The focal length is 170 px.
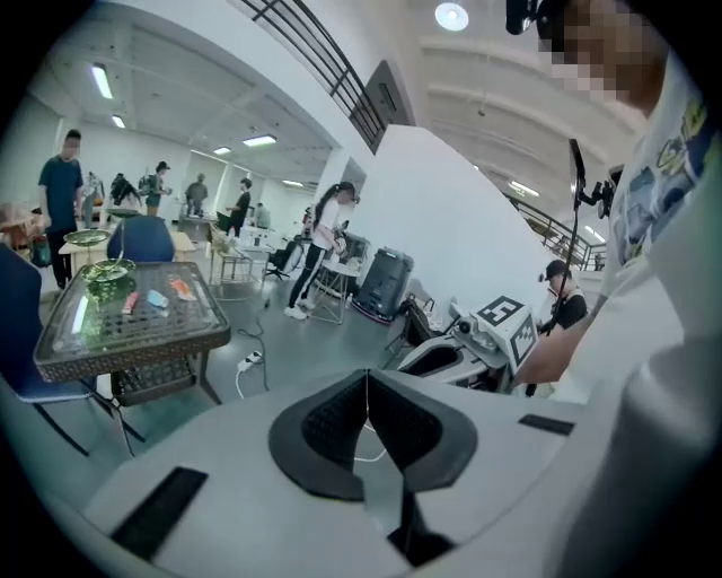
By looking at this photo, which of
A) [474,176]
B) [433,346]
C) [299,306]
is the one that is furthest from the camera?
[474,176]

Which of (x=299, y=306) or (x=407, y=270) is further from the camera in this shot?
(x=407, y=270)

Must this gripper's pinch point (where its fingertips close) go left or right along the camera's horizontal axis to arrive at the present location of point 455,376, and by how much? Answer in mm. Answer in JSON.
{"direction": "right", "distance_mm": 100}

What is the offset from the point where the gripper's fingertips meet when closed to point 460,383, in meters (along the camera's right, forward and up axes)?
(0.109, 0.064, -0.063)

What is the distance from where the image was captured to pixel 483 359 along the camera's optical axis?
17.6 centimetres

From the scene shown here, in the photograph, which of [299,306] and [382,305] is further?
[382,305]

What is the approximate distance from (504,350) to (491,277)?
3.06 m

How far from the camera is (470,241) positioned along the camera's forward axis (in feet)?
8.39

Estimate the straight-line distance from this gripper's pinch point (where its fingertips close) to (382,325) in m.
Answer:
2.49

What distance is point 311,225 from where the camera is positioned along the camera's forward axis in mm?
1670

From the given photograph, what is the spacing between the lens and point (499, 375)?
0.567ft

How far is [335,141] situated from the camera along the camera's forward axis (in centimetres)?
217.3

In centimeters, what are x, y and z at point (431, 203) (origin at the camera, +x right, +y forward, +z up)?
(121.5, 275.0, 148.7)

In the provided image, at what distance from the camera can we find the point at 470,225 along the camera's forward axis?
2536mm

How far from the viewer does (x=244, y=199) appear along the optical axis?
9.297ft

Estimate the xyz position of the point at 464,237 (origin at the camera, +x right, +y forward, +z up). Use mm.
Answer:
(1712, 2595, 841)

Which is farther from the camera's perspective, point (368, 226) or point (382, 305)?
point (368, 226)

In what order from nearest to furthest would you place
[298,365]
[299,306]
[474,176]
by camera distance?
[298,365]
[299,306]
[474,176]

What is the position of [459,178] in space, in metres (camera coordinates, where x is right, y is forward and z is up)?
(1.717, 2.508, 1.931)

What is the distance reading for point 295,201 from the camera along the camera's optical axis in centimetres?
520.2

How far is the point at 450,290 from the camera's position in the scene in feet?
8.87

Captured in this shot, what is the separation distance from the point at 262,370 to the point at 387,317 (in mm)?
1902

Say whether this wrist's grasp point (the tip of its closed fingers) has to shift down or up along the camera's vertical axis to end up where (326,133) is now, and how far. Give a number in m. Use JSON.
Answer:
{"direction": "up", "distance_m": 2.311}

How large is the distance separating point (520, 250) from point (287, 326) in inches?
144.26

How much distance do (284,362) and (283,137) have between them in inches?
161.75

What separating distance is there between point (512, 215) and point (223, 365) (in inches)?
163.56

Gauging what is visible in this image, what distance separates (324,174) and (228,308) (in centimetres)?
248.1
